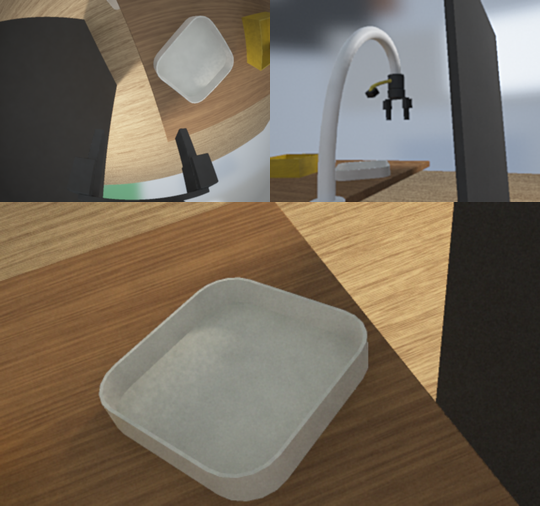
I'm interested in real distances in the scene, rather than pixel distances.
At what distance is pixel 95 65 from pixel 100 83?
0.152 metres

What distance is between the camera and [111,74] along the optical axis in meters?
1.203

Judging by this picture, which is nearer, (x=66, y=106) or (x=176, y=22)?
(x=176, y=22)

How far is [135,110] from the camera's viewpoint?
4.985 feet

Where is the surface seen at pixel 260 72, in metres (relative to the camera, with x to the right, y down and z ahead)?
(0.617, -0.141, 0.304)

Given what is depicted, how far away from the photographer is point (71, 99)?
1.572 feet

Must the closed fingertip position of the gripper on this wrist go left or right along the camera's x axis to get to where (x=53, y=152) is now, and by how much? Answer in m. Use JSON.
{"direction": "left", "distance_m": 0.277}

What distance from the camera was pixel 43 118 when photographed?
0.293 metres

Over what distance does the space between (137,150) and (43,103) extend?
2120mm

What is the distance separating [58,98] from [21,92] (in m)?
0.169

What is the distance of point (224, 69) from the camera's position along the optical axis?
291mm

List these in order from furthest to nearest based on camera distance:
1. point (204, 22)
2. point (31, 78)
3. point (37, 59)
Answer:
point (37, 59) → point (31, 78) → point (204, 22)

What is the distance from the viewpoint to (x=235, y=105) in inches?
16.34

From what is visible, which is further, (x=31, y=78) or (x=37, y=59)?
(x=37, y=59)

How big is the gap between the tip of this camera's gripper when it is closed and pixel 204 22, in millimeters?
326

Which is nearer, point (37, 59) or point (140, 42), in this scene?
point (140, 42)

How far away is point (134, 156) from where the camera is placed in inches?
90.51

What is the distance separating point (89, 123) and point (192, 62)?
539mm

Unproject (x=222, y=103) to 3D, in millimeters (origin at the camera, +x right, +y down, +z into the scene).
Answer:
(385, 13, 402)

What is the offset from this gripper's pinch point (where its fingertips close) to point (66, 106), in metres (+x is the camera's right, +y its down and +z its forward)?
(-0.300, -0.017, 0.291)

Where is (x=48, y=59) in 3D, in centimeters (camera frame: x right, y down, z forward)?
(-36.9, -17.7, 37.2)

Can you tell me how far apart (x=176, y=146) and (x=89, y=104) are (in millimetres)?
2129

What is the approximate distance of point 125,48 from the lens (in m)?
1.048

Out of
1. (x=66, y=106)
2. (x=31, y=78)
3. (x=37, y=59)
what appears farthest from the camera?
(x=66, y=106)

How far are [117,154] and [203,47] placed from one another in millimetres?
2397

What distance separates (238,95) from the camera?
37.8 centimetres
